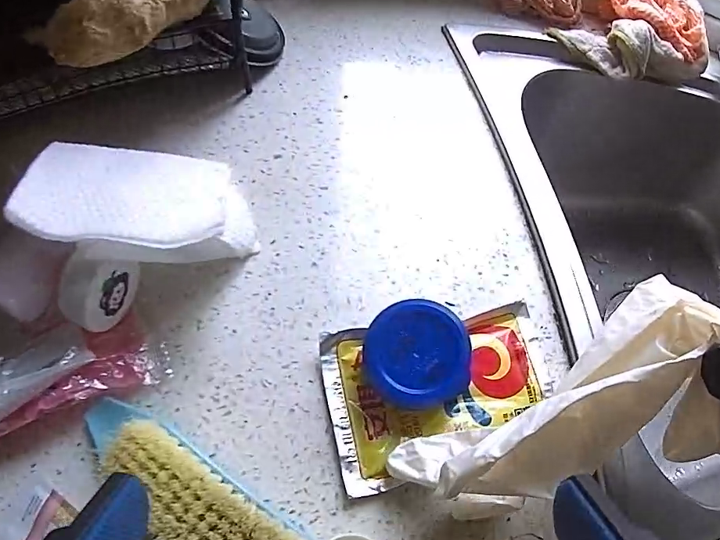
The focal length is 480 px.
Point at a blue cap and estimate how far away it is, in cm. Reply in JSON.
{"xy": [416, 348], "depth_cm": 18.6}
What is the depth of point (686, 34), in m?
0.288
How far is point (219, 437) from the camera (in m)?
0.195
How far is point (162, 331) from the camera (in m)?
0.211
